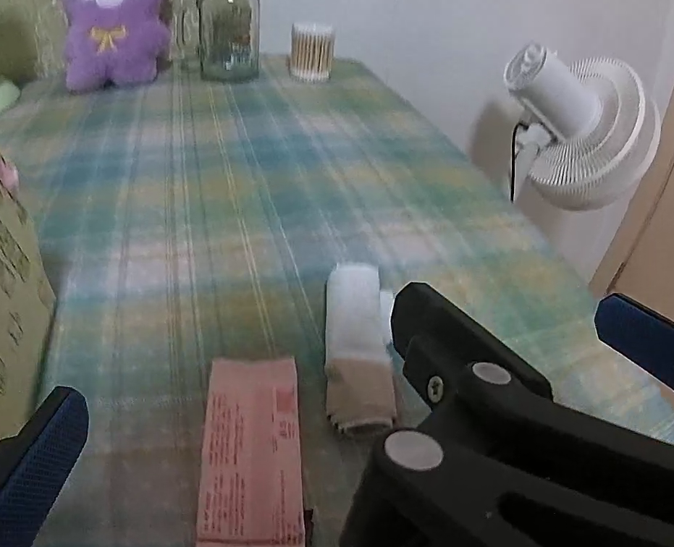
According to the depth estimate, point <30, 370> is 15.9 cm from the camera.
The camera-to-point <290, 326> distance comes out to 22.6 cm.
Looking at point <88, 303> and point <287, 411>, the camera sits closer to point <287, 411>.
